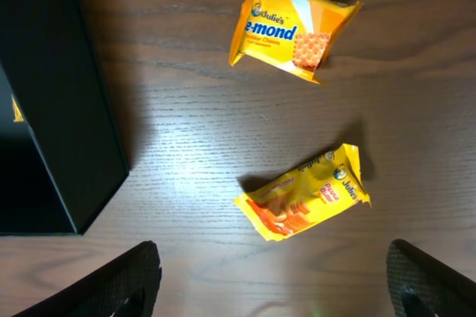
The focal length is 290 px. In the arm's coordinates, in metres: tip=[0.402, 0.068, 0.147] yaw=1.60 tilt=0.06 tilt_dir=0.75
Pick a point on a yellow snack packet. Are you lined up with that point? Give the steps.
Yellow snack packet: pixel (317, 189)
Where the gripper would land: (263, 112)
Offset right in the picture ~ 0.045 m
Offset up in the picture ~ -0.058 m
Picture right, in the arm's axes = (cos(yaw), sin(yaw)) = (cos(1.60), sin(1.60)) = (-0.029, 1.000)
Picture up, in the arm's axes = (-sin(yaw), cos(yaw)) = (-1.000, -0.029)
Move = offset right * picture right + offset up * picture up = 0.045 * (-0.029, 1.000) + (-0.058) * (-1.000, -0.029) = (0.057, 0.047) m
Target = tip + move = (0.402, 0.068) + (0.057, 0.047) = (0.459, 0.115) m
Length of the move = sqrt(0.057**2 + 0.047**2) = 0.074 m
Lined up (within 0.02 m)? 0.074 >= 0.02, so no
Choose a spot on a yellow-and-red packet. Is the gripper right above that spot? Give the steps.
Yellow-and-red packet: pixel (287, 29)
Where the gripper would land: (263, 112)
Offset right in the picture ~ 0.016 m
Offset up in the picture ~ 0.065 m
Picture right, in the arm's axes = (cos(yaw), sin(yaw)) = (cos(1.60), sin(1.60)) = (-0.029, 1.000)
Picture up, in the arm's axes = (-sin(yaw), cos(yaw)) = (-1.000, -0.029)
Move = offset right * picture right + offset up * picture up = 0.016 * (-0.029, 1.000) + 0.065 * (-1.000, -0.029) = (-0.065, 0.014) m
Target = tip + move = (0.402, 0.068) + (-0.065, 0.014) = (0.337, 0.082) m
Length of the move = sqrt((-0.065)**2 + 0.014**2) = 0.066 m
Lined up (within 0.02 m)? 0.066 >= 0.02, so no
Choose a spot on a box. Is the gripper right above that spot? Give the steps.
Box: pixel (58, 167)
Where the gripper would land: (263, 112)
Offset right in the picture ~ -0.125 m
Offset up in the picture ~ -0.010 m
Picture right, in the arm's axes = (cos(yaw), sin(yaw)) = (cos(1.60), sin(1.60)) = (-0.029, 1.000)
Picture up, in the arm's axes = (-sin(yaw), cos(yaw)) = (-1.000, -0.029)
Move = offset right * picture right + offset up * picture up = -0.125 * (-0.029, 1.000) + (-0.010) * (-1.000, -0.029) = (0.014, -0.125) m
Target = tip + move = (0.402, 0.068) + (0.014, -0.125) = (0.416, -0.057) m
Length of the move = sqrt(0.014**2 + (-0.125)**2) = 0.126 m
Lined up (within 0.02 m)? 0.126 >= 0.02, so no
